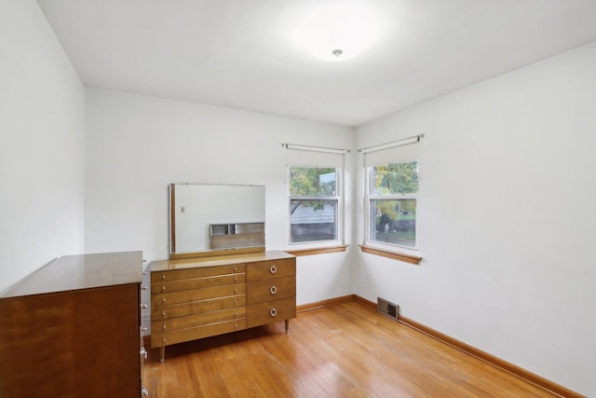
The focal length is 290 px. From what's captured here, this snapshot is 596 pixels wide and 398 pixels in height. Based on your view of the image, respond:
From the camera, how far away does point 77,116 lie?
7.91ft

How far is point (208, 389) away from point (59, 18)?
2597mm

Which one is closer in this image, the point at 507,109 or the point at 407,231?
the point at 507,109

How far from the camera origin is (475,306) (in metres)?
2.62

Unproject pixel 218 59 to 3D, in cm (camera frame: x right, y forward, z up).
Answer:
(-59, 214, 103)

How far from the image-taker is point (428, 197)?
3066 mm

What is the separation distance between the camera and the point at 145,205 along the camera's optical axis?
2869 millimetres

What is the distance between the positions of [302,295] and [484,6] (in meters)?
3.25

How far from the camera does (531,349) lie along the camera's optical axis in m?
2.24

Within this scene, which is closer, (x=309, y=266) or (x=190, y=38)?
(x=190, y=38)

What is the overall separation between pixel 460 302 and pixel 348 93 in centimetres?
227

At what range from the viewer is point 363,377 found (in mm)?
2295

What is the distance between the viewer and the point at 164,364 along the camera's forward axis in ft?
8.20

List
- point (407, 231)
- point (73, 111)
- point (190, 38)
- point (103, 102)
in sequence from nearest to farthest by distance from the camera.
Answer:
1. point (190, 38)
2. point (73, 111)
3. point (103, 102)
4. point (407, 231)

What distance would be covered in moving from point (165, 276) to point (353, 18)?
2.42m

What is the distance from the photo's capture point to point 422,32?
1776mm

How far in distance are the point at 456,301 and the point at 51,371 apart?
9.83 ft

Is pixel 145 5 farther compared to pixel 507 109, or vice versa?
pixel 507 109

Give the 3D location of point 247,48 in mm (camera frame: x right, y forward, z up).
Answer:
(-349, 1992, 1031)

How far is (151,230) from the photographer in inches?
114

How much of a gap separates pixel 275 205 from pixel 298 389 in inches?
77.4

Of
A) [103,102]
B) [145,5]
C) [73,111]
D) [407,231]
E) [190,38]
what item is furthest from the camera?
[407,231]

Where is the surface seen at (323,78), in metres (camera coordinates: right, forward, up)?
(0.22, 2.48, 1.03)
